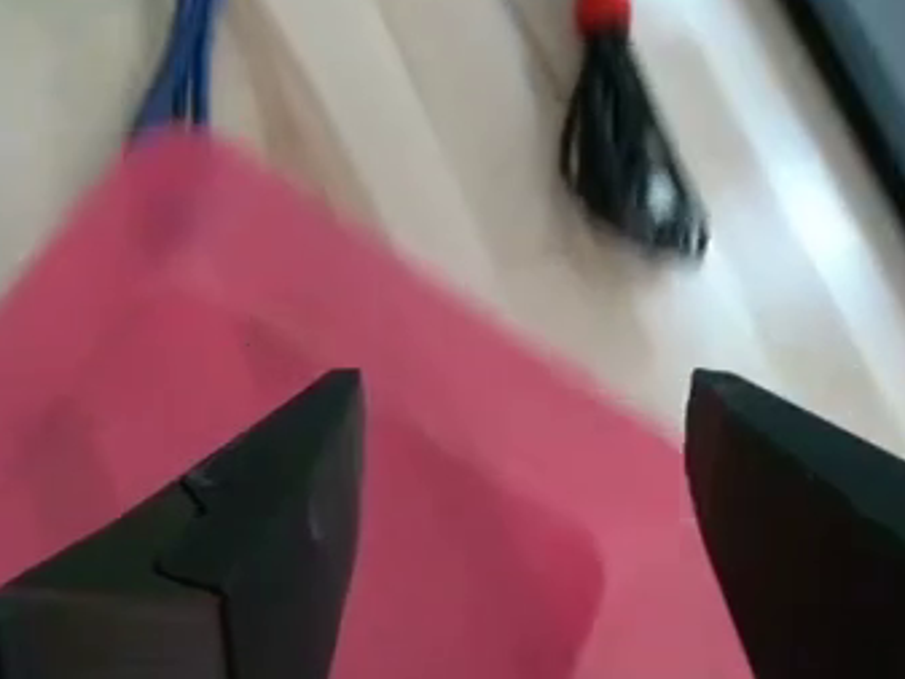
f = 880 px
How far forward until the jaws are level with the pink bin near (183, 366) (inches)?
4.9 inches
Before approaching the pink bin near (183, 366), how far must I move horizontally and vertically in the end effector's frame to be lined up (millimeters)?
left by 89 millimeters / down by 57 millimeters
